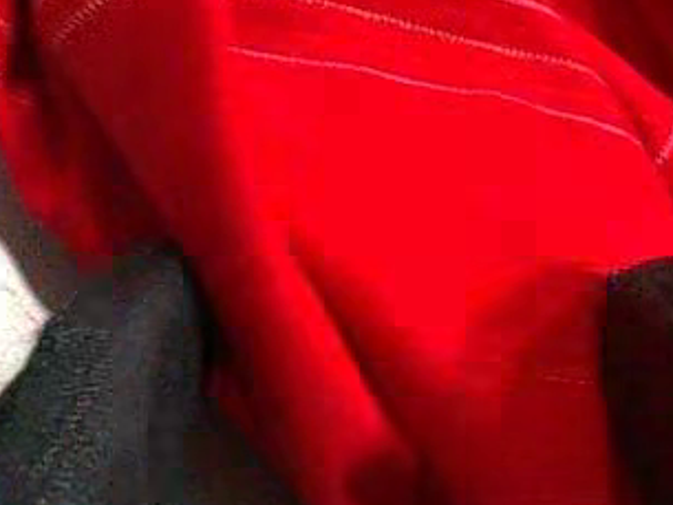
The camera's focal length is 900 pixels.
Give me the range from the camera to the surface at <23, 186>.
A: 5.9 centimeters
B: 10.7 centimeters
B
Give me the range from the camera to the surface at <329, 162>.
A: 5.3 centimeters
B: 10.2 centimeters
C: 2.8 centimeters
B
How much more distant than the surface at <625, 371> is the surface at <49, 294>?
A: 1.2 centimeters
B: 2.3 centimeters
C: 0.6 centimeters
B
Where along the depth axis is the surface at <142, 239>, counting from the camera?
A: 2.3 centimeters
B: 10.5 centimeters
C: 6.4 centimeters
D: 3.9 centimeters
B
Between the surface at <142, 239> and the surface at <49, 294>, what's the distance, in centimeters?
1.7 centimeters
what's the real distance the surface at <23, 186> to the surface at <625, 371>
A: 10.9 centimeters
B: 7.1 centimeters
B
